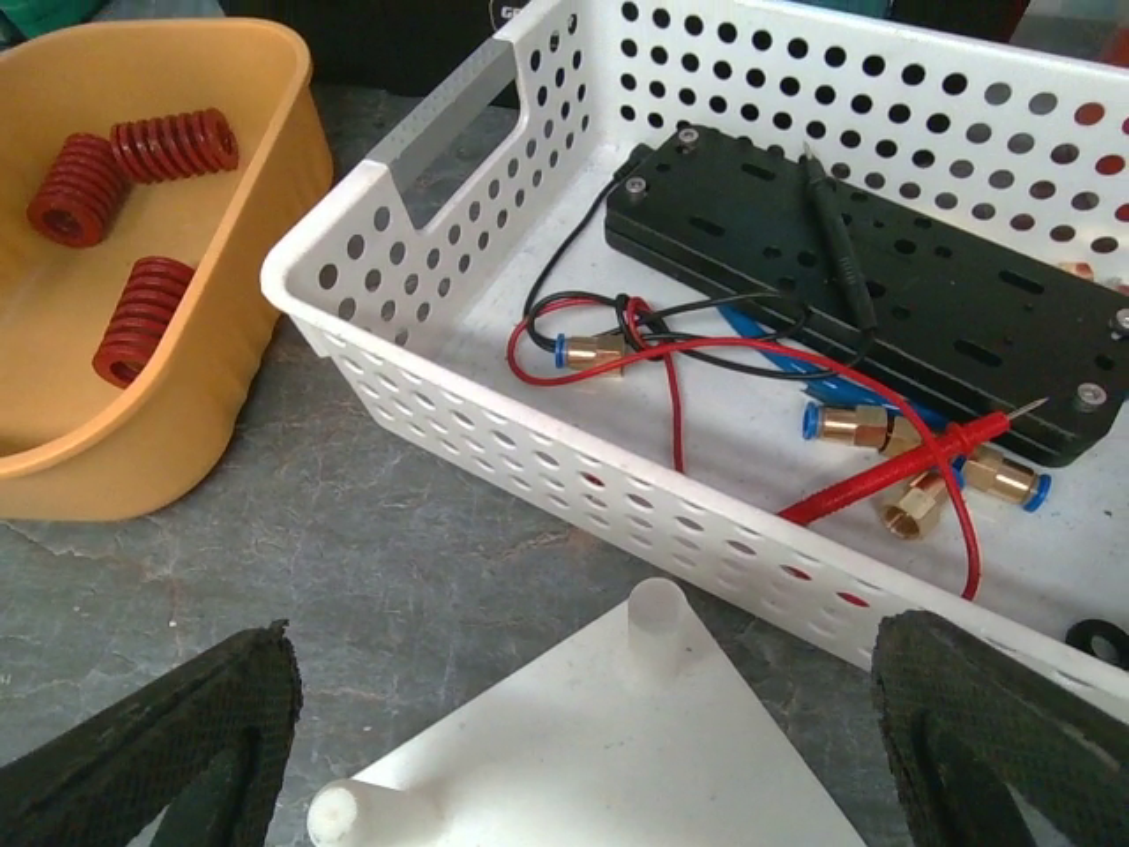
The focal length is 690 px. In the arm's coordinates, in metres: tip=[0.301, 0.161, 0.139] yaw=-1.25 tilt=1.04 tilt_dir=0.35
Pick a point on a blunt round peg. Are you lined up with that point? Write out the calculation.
Blunt round peg: pixel (655, 616)
Going straight down, the gripper lands at: (589, 759)
Error right in the picture ≈ 0.016 m
Error up in the picture ≈ 0.024 m
Picture right, in the arm's axes = (cos(yaw), sin(yaw)) = (cos(-1.25), sin(-1.25)) = (0.315, -0.949)
Picture up, in the arm's axes = (-sin(yaw), cos(yaw)) = (0.949, 0.315)
Move = error right × picture right + error up × picture up = 0.016 × (0.315, -0.949) + 0.024 × (0.949, 0.315) = (0.028, -0.008) m
New position = tip + move = (0.301, 0.161) + (0.028, -0.008) = (0.329, 0.153) m
Distance to move = √(0.028² + (-0.008)²) = 0.029 m
Lined up (within 0.02 m)? 0.029 ≥ 0.02, so no
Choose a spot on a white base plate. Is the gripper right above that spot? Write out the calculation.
White base plate: pixel (706, 784)
Going straight down, the gripper lands at: (589, 759)
Error right in the picture ≈ 0.032 m
Error up in the picture ≈ -0.005 m
Picture right, in the arm's axes = (cos(yaw), sin(yaw)) = (cos(-1.25), sin(-1.25)) = (0.315, -0.949)
Picture up, in the arm's axes = (-sin(yaw), cos(yaw)) = (0.949, 0.315)
Move = error right × picture right + error up × picture up = 0.032 × (0.315, -0.949) + (-0.005) × (0.949, 0.315) = (0.005, -0.032) m
New position = tip + move = (0.301, 0.161) + (0.005, -0.032) = (0.306, 0.129) m
Distance to move = √(0.005² + (-0.032)²) = 0.032 m
Lined up (within 0.02 m)? 0.032 ≥ 0.02, so no
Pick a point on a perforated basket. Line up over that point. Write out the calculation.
Perforated basket: pixel (440, 380)
Going straight down, the gripper lands at: (589, 759)
Error right in the picture ≈ -0.036 m
Error up in the picture ≈ 0.083 m
Picture right, in the arm's axes = (cos(yaw), sin(yaw)) = (cos(-1.25), sin(-1.25)) = (0.315, -0.949)
Picture up, in the arm's axes = (-sin(yaw), cos(yaw)) = (0.949, 0.315)
Move = error right × picture right + error up × picture up = -0.036 × (0.315, -0.949) + 0.083 × (0.949, 0.315) = (0.067, 0.060) m
New position = tip + move = (0.301, 0.161) + (0.067, 0.060) = (0.368, 0.221) m
Distance to move = √(0.067² + 0.060²) = 0.090 m
Lined up to begin with (within 0.02 m)? 0.090 ≥ 0.02, so no
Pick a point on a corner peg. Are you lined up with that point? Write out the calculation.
Corner peg: pixel (336, 810)
Going straight down, the gripper lands at: (589, 759)
Error right in the picture ≈ -0.050 m
Error up in the picture ≈ -0.016 m
Picture right, in the arm's axes = (cos(yaw), sin(yaw)) = (cos(-1.25), sin(-1.25)) = (0.315, -0.949)
Picture up, in the arm's axes = (-sin(yaw), cos(yaw)) = (0.949, 0.315)
Move = error right × picture right + error up × picture up = -0.050 × (0.315, -0.949) + (-0.016) × (0.949, 0.315) = (-0.031, 0.042) m
New position = tip + move = (0.301, 0.161) + (-0.031, 0.042) = (0.270, 0.203) m
Distance to move = √((-0.031)² + 0.042²) = 0.052 m
Lined up (within 0.02 m)? 0.052 ≥ 0.02, so no
